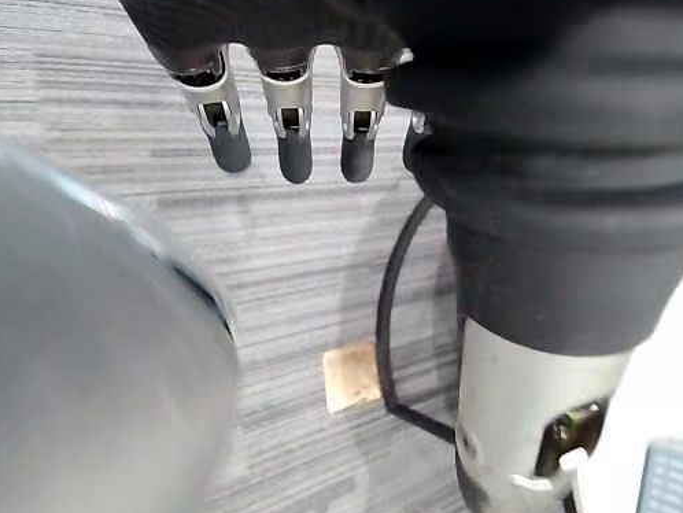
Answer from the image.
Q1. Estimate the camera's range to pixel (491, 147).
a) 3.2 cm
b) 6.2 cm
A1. b)

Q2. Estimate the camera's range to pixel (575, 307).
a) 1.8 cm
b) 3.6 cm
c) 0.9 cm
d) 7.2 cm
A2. d)

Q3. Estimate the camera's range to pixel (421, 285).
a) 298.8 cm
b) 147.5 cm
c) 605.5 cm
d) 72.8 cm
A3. d)

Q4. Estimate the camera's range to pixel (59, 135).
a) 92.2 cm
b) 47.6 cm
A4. b)

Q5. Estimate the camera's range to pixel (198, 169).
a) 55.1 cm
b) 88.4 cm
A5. a)

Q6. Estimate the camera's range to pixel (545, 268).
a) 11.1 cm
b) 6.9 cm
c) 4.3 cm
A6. b)

